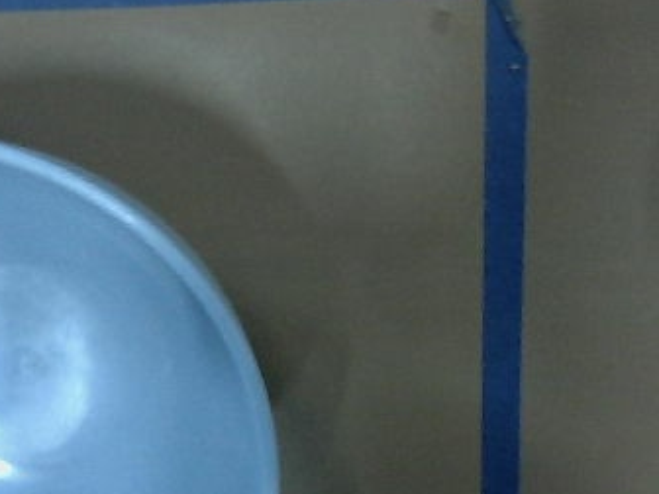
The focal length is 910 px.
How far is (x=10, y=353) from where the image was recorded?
0.229m

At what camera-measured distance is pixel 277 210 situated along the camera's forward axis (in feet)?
0.720

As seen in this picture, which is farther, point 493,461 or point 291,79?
point 493,461

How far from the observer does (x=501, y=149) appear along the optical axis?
21.3 centimetres

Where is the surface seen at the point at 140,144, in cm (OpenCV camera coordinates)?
(-4.5, -2.5, 21.6)

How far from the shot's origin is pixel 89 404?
9.12 inches

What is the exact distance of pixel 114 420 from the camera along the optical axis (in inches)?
9.10

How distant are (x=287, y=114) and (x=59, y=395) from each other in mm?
93

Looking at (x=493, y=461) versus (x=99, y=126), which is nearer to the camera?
(x=99, y=126)

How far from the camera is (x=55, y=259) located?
21.8cm

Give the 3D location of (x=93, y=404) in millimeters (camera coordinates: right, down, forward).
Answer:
(-60, 40, 231)

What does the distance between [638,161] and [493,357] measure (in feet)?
0.194

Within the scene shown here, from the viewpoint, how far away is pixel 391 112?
0.695 feet

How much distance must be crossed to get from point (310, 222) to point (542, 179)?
0.184ft

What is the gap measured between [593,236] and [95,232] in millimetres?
118

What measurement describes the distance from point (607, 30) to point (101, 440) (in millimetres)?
159

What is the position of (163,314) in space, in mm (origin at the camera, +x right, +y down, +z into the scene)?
(-40, 16, 217)

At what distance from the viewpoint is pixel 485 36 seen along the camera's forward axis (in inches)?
8.13

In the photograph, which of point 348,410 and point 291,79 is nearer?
point 291,79

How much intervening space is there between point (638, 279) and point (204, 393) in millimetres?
108

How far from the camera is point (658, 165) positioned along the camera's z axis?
0.700 ft
